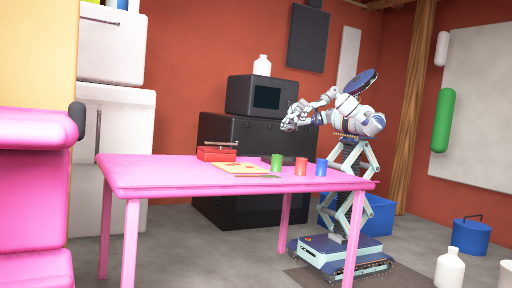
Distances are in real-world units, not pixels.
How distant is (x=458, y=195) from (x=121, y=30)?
3892 millimetres

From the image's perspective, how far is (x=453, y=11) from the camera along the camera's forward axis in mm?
4169

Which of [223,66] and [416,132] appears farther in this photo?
[416,132]

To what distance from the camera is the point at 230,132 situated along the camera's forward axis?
3.092m

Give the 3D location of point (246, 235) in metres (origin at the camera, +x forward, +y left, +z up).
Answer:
(3.169, 0.086, -0.824)

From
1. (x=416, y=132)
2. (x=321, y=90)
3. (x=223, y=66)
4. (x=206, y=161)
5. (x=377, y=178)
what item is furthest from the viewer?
(x=377, y=178)

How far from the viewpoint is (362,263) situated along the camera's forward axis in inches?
98.41

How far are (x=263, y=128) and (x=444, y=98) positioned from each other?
84.93 inches

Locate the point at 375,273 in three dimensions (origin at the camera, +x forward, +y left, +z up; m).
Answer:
(2.632, -0.894, -0.969)

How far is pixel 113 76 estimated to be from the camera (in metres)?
2.698

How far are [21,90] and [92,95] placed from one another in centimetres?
133.0

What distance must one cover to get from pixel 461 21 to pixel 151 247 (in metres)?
4.122

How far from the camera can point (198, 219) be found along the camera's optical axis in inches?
136.34

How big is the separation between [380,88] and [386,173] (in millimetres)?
1218

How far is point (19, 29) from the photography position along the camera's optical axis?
130.0 cm

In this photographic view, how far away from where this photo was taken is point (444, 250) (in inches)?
130.87

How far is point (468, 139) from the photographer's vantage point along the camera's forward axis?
390.2 cm

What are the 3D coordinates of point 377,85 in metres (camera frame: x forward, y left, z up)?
(5.099, -1.762, 0.848)

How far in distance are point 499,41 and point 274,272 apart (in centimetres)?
333.2

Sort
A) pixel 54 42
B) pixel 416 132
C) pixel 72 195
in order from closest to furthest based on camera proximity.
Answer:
pixel 54 42, pixel 72 195, pixel 416 132

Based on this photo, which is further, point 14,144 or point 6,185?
point 6,185

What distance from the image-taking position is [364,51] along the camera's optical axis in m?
4.980
